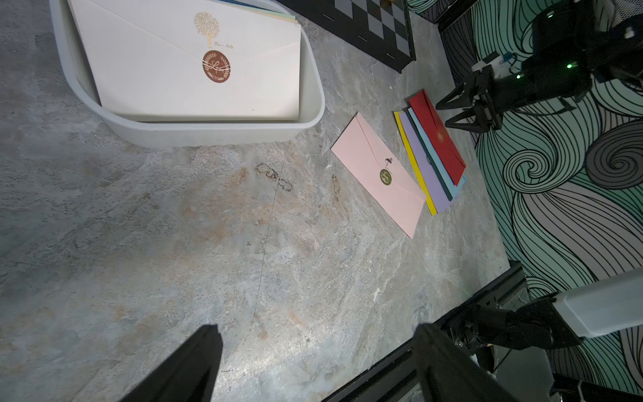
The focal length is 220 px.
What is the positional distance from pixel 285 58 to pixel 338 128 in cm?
13.8

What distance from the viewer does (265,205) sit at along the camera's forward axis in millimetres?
295

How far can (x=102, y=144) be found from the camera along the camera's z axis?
22.3cm

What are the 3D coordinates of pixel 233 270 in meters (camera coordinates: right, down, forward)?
(-0.097, 0.071, 0.260)

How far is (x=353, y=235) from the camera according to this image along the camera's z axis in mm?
361

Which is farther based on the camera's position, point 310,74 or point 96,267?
point 310,74

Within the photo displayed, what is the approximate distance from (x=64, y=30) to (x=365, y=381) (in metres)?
0.474

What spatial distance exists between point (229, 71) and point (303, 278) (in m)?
0.254

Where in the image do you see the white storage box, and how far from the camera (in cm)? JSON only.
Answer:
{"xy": [209, 134], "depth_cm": 23.5}

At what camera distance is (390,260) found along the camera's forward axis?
389mm

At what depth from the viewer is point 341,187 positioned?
36.8cm

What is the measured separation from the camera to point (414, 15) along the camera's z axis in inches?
24.54

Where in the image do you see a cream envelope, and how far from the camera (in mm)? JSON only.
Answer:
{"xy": [194, 69], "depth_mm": 241}

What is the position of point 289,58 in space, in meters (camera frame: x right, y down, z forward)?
(-0.035, -0.176, 0.290)

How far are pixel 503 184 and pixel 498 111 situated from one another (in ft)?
1.063

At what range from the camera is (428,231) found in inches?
18.14

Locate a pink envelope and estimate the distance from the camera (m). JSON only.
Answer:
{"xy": [379, 173], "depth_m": 0.420}

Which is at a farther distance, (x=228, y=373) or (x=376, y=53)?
(x=376, y=53)

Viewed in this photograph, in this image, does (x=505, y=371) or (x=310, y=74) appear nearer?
(x=310, y=74)

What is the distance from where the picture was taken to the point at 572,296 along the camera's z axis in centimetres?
33.5
